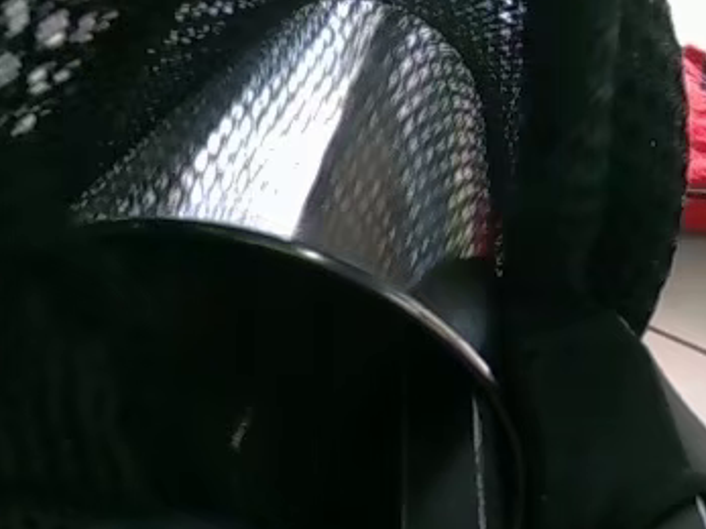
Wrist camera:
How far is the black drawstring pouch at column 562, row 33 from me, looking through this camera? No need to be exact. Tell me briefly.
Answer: 3 in, roughly.
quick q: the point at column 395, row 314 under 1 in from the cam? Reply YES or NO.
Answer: NO.
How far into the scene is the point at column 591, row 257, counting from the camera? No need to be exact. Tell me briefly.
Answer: I'd estimate 3 in.
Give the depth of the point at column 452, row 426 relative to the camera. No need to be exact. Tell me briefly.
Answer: 2 in, roughly.
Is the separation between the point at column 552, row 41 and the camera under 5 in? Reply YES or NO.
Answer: YES.
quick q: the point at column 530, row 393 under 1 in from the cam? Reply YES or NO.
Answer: NO.
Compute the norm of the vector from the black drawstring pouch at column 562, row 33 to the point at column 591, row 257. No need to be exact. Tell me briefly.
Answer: 1 in
